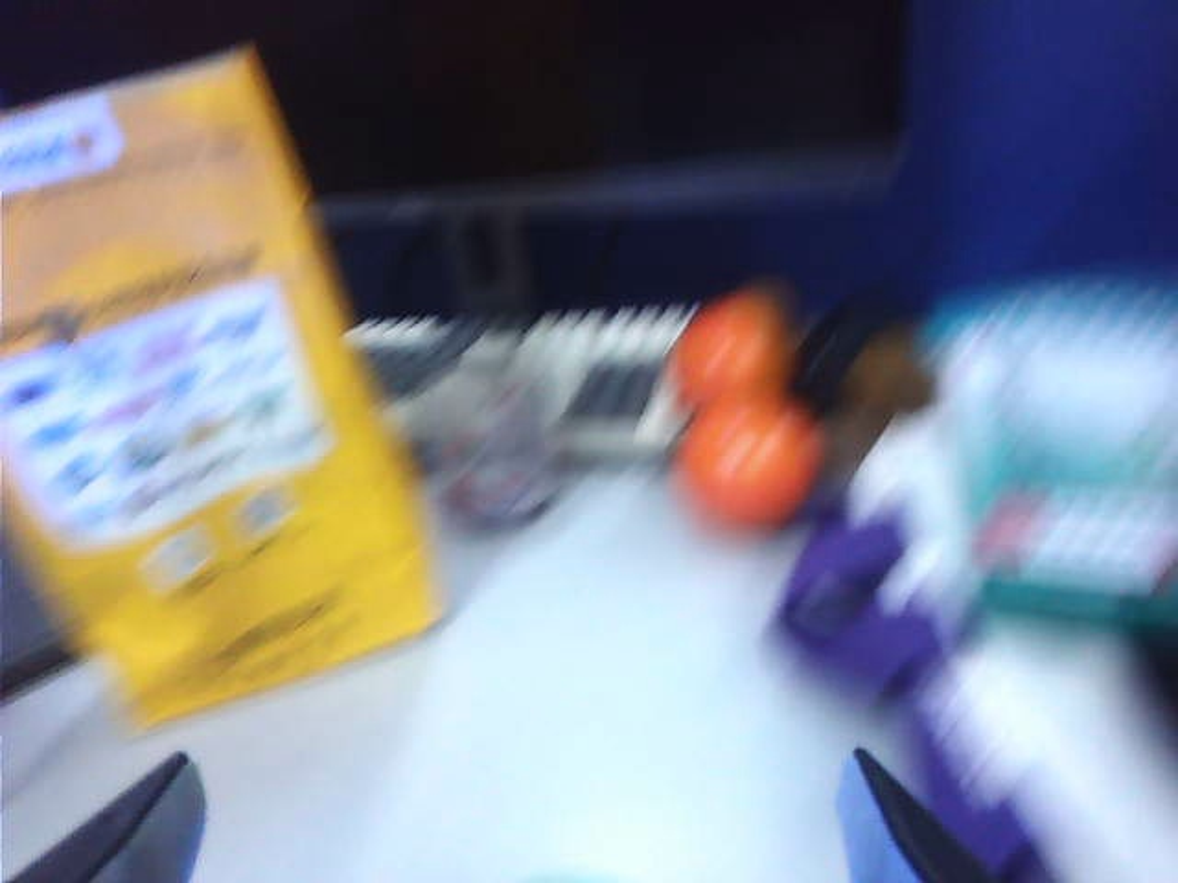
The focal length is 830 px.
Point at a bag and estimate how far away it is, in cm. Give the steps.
Pixel: (184, 387)
Edge pixels: (60, 100), (279, 686)
Size in the image = √((279 − 60)² + (686 − 100)²) = 626 px
True size ≈ 28.0 cm
Depth = focal length × true size / size in the image = 830 × 28.0 / 626 = 37.1 cm
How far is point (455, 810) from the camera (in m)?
0.357
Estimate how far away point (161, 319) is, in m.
0.334
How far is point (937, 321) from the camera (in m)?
0.556
